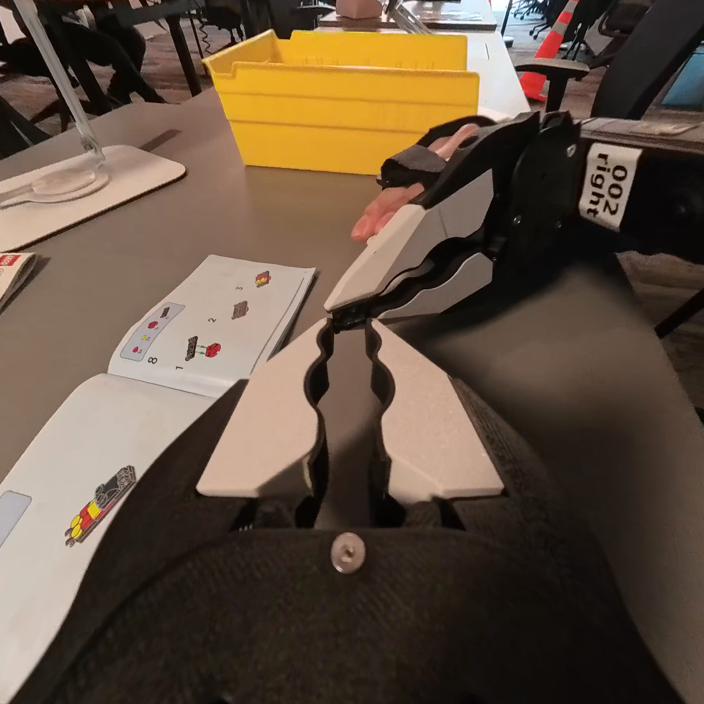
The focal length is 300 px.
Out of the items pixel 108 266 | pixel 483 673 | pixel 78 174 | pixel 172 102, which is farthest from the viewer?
pixel 172 102

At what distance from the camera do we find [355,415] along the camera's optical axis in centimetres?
18.2

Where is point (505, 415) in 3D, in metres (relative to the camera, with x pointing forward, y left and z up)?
(0.182, -0.095, -0.039)

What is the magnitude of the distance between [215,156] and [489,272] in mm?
425

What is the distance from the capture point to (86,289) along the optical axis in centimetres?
24.8

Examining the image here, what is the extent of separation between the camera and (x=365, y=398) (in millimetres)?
189

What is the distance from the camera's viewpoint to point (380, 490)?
0.15m

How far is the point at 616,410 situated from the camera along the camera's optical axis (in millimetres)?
184

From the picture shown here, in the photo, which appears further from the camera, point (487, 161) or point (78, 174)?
point (78, 174)

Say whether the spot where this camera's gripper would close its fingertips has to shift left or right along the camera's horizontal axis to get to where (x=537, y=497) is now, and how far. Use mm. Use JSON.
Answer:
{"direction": "right", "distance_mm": 39}

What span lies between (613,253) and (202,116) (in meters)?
0.64

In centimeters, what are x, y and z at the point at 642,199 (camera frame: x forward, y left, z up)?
(13.8, -13.6, 7.2)

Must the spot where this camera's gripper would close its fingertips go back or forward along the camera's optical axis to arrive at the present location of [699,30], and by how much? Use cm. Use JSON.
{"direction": "forward", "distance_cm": 46.8}

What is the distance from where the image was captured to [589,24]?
10.570ft

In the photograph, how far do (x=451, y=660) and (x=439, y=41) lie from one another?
59.6 centimetres

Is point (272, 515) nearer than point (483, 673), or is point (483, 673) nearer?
point (483, 673)

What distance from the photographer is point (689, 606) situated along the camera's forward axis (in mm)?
129

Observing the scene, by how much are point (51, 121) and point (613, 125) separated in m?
3.85

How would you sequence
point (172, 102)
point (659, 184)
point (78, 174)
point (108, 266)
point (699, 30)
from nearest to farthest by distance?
point (659, 184)
point (108, 266)
point (78, 174)
point (699, 30)
point (172, 102)

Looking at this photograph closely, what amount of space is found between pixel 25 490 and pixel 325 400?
0.16 metres

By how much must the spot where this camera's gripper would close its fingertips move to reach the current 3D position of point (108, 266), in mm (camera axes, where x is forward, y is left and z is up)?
(114, 220, 62)

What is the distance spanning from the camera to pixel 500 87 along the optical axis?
0.71m

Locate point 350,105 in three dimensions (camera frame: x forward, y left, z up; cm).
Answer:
(31.5, 0.1, 26.3)

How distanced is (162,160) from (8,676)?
1.596ft

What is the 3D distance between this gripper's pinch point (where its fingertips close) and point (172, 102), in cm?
372.4

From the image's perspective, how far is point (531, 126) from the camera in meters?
0.14

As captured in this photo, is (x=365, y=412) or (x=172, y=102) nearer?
(x=365, y=412)
